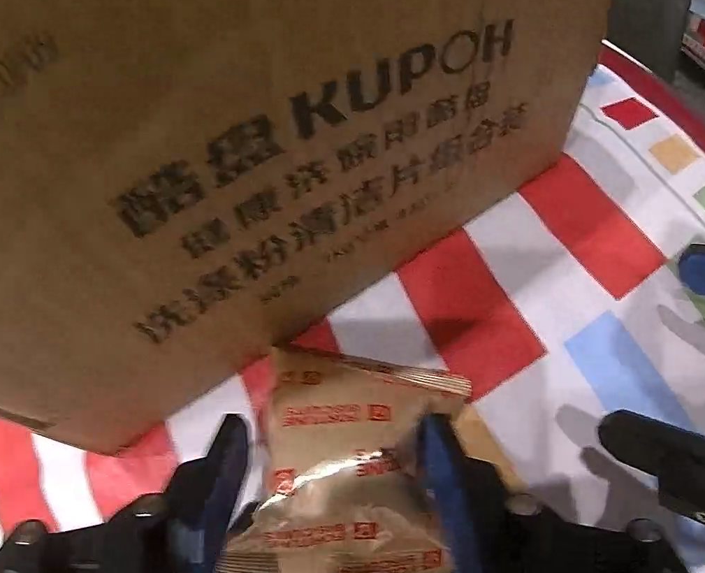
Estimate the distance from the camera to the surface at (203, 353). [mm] Relative to the camera, the surface at (203, 353) sits at a depth of 120 mm.
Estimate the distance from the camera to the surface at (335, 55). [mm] Relative to the camera, the surface at (335, 55) sits at a depth of 71 mm.
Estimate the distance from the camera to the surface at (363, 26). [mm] Relative to the camera, the surface at (363, 26) sits at a depth of 69 mm.
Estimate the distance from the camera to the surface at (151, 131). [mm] Relative to the camera, the surface at (151, 131) sits at a depth of 61 mm.
